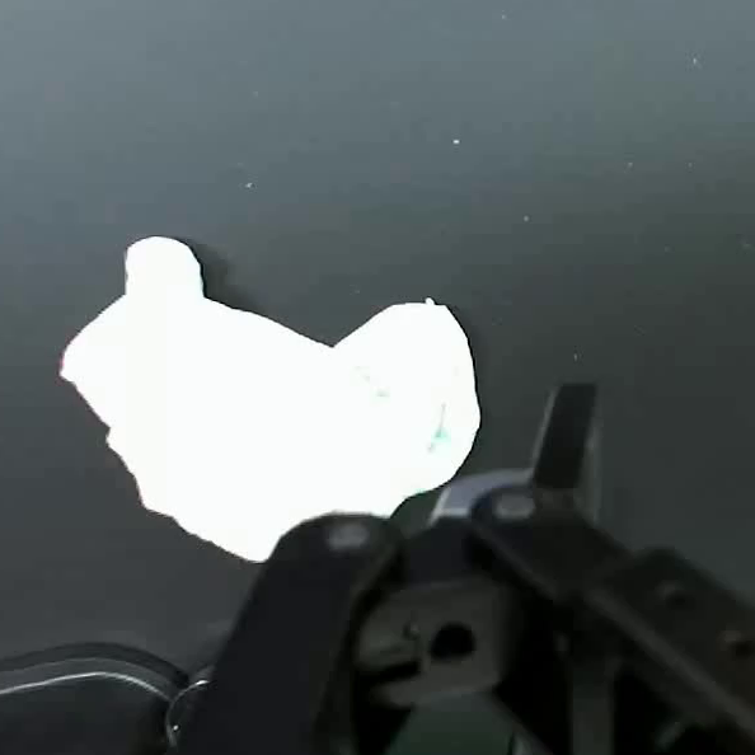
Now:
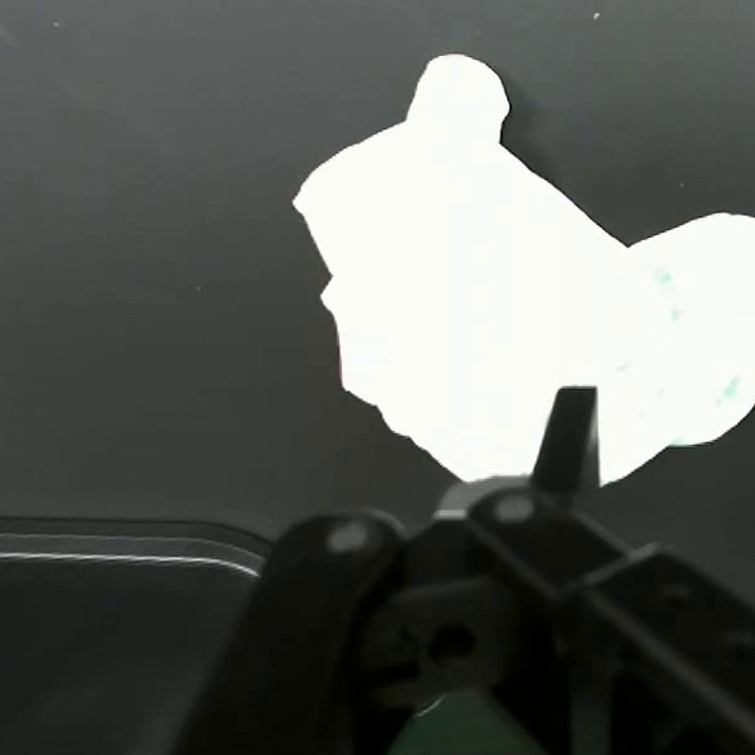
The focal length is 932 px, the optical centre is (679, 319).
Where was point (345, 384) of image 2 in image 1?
[145, 505]
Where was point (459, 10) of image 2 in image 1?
[136, 202]
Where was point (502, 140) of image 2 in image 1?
[206, 293]
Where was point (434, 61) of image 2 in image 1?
[132, 246]
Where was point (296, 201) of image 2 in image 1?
[63, 373]
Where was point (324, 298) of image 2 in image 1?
[109, 443]
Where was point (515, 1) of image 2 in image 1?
[182, 188]
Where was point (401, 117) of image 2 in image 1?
[121, 292]
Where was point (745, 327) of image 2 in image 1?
[440, 388]
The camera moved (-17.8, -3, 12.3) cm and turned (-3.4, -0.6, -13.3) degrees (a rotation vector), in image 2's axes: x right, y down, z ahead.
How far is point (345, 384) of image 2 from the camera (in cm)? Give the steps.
In image 1: (145, 505)
Lens distortion: small
Corrected for the turn = (145, 505) rotated by (3.4, 0.6, 13.3) degrees = (139, 323)
Parallax in x = 139 − 345 = -206 px
Pixels from centre = 139 − 679 = -540 px
Depth = (focal length × move right − pixels from centre × move ahead) / parallax = (932 × (-17.8) − (-540) × 12.3) / (-206) = (-16589.6 − (-6642)) / (-206) = -9947.6 / (-206) = 48.3 cm
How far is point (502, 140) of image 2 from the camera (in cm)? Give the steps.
In image 1: (206, 293)
Lens distortion: small
Corrected for the turn = (206, 293) rotated by (3.4, 0.6, 13.3) degrees = (240, 131)
Parallax in x = 240 − 502 = -262 px
Pixels from centre = 240 − 679 = -439 px
Depth = (focal length × move right − pixels from centre × move ahead) / parallax = (932 × (-17.8) − (-439) × 12.3) / (-262) = (-16589.6 − (-5399.7)) / (-262) = -11189.9 / (-262) = 42.7 cm
